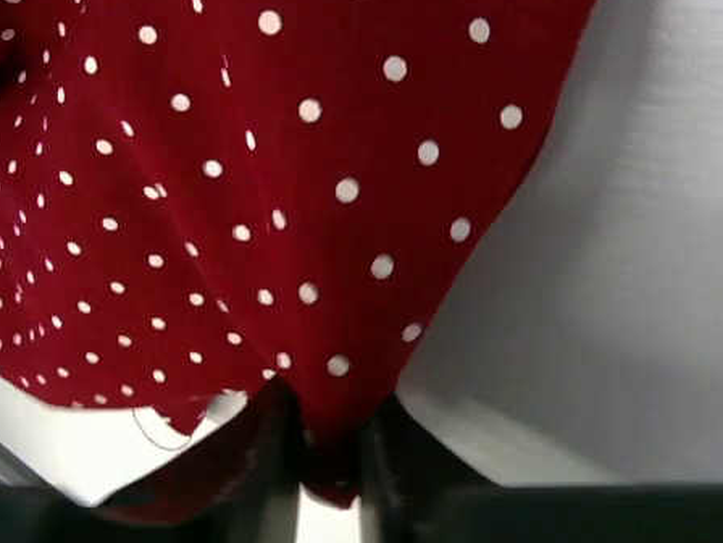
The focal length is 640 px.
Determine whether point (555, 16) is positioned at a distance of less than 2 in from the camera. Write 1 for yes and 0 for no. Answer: 0
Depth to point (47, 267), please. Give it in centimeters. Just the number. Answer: 17.1
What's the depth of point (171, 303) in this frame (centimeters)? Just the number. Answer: 16.0
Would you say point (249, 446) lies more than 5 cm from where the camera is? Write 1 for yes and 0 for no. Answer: 1
